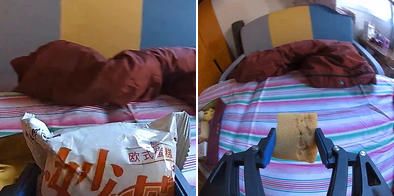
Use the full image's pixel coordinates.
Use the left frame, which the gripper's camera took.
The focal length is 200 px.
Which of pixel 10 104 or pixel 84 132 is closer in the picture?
pixel 84 132

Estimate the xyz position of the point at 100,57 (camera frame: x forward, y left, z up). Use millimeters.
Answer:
(422, -6, 86)

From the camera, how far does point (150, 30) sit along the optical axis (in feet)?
3.009

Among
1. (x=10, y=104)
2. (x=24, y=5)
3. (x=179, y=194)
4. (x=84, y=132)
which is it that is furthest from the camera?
(x=24, y=5)

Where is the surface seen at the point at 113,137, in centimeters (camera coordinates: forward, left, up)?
(9.8, -0.8, -1.9)

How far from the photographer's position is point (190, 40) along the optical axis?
95.6 cm

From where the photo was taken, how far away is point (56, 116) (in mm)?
400

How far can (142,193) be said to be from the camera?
3.20 inches

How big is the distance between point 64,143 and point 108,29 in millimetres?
878

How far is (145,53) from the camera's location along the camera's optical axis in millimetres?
429

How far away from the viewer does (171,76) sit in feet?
1.516

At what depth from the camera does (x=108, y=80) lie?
0.384 metres

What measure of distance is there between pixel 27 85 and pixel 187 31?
33.44 inches

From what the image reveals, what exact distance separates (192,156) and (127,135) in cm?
29.8

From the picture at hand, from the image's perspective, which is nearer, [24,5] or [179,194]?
[179,194]

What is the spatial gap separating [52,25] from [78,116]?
0.621 meters

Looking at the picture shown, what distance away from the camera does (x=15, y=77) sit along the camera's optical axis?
909mm
